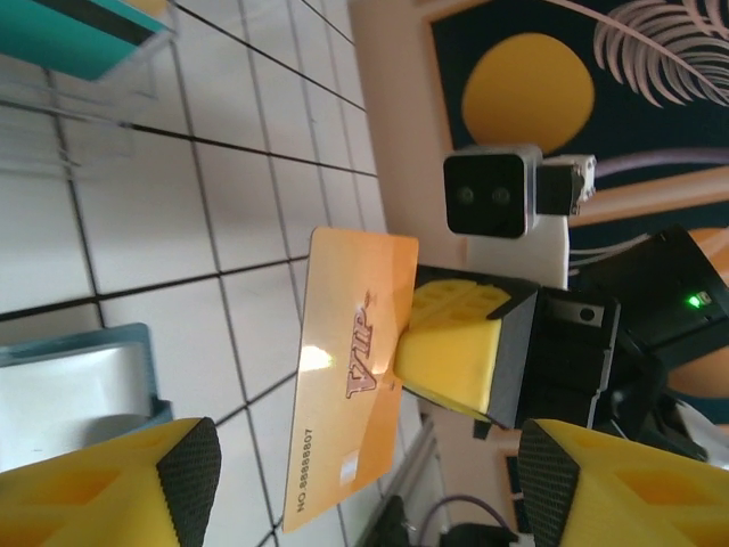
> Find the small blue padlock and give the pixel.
This image doesn't seem to have a small blue padlock in it.
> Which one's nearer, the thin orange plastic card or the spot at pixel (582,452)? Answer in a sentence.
The spot at pixel (582,452) sits closer.
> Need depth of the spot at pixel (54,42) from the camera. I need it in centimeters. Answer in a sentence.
That's 19.0 cm.
